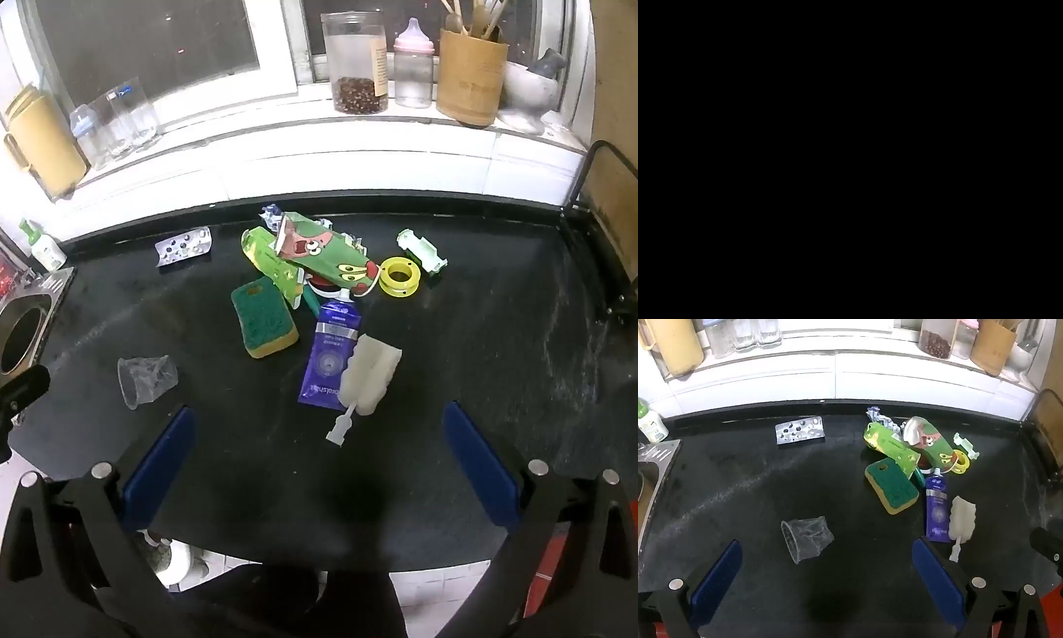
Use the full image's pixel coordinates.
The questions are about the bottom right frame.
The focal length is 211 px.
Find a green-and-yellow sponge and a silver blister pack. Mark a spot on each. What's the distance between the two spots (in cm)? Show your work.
Green-and-yellow sponge: pixel (891, 486), depth ≈ 36.7 cm
Silver blister pack: pixel (799, 430), depth ≈ 48.5 cm
Gap across the image ≈ 22.1 cm
Depth gap = 48.5 − 36.7 = 11.8 cm
Distance = √(gap across the image² + depth gap²) = √(22.1² + 11.8²) = 25.1 cm
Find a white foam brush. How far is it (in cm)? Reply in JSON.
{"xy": [963, 518], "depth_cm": 32.4}
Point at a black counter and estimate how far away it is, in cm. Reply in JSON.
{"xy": [756, 480], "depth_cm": 41.8}
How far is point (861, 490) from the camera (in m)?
0.398
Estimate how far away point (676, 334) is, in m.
0.296
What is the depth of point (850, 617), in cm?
27.5
